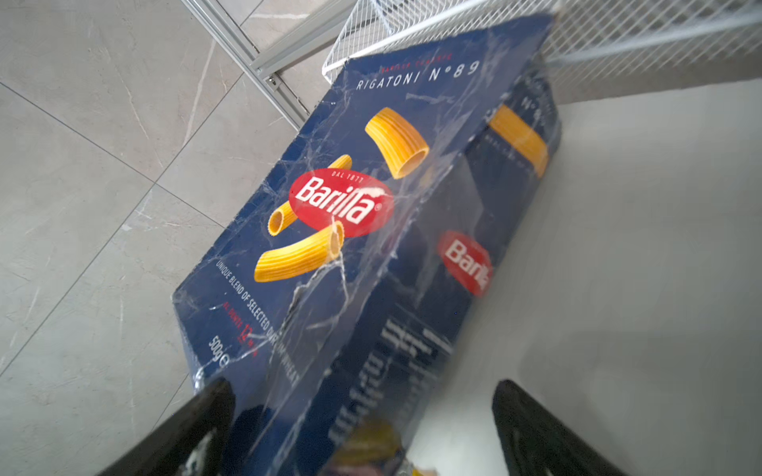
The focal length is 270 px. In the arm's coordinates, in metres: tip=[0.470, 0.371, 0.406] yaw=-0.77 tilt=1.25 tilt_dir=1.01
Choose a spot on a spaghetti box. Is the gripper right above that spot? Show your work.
Spaghetti box: pixel (326, 296)
Where the gripper would land: (361, 390)
Error right in the image ≈ -0.003 m
Error up in the image ≈ 0.026 m
Image right, in the arm's axes = (cos(yaw), sin(yaw)) = (cos(-0.77), sin(-0.77)) = (0.718, -0.696)
Image up, in the arm's axes = (-sin(yaw), cos(yaw)) = (0.696, 0.718)
Move = error right × image right + error up × image up = -0.003 × (0.718, -0.696) + 0.026 × (0.696, 0.718) = (0.016, 0.021) m
New position = tip + move = (0.470, 0.371) + (0.016, 0.021) = (0.486, 0.392) m
Length of the move = √(0.016² + 0.021²) = 0.026 m
Lined up (within 0.02 m)? 0.026 ≥ 0.02, so no
